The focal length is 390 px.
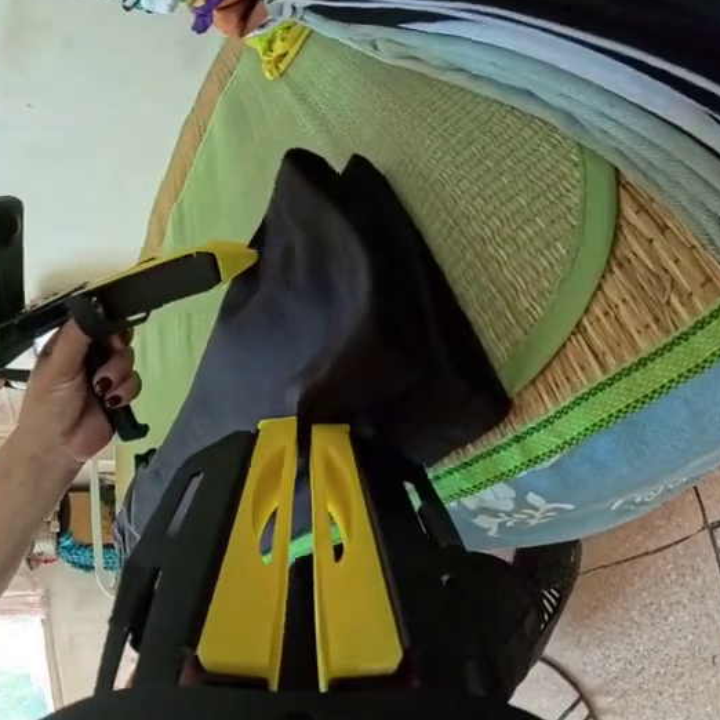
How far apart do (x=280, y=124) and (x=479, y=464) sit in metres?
0.435

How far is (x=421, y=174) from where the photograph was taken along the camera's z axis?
0.227 metres

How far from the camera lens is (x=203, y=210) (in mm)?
631

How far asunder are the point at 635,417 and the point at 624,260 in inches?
2.35

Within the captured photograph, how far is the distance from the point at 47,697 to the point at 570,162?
4.534 meters

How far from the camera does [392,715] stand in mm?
39

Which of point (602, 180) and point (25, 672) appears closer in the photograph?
point (602, 180)

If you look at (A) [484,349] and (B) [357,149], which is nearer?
(A) [484,349]

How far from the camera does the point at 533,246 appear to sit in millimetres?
164

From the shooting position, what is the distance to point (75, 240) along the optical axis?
1040mm

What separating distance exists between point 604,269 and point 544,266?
0.087 feet

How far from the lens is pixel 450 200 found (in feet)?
0.677

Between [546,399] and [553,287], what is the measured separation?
0.046 m

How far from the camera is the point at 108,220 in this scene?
1.040 metres

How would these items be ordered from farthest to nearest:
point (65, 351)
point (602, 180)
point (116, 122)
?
point (116, 122)
point (65, 351)
point (602, 180)

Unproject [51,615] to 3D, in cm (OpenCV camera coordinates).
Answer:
(-273.1, 218.3, 220.0)

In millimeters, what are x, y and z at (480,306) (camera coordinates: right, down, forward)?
(57, -26, 182)

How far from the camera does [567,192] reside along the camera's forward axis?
155 millimetres

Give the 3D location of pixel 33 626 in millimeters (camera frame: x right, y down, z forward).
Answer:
(-2942, 2311, 2102)

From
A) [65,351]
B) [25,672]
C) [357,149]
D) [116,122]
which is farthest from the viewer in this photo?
[25,672]

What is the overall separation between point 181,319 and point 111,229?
0.725m

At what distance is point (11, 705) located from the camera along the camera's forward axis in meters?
1.554

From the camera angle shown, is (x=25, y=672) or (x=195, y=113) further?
(x=25, y=672)
